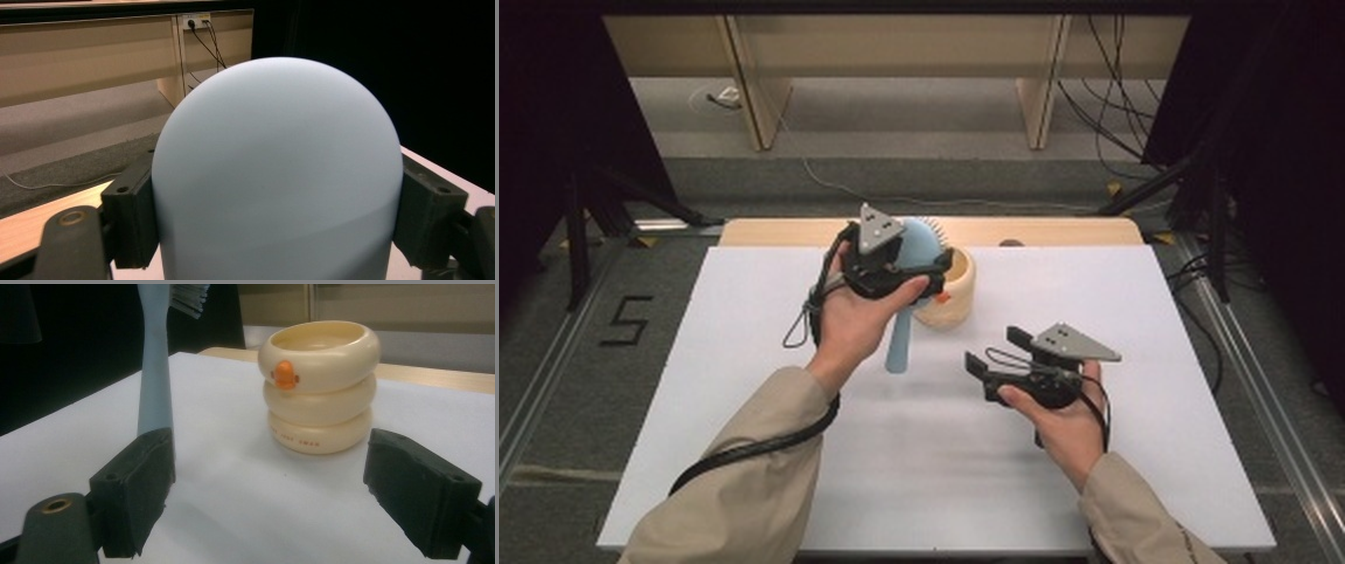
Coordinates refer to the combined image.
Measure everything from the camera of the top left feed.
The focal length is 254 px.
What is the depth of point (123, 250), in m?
0.073
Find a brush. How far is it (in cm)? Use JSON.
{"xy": [278, 144], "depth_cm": 6.8}
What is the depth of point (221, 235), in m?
0.070
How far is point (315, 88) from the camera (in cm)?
7.3
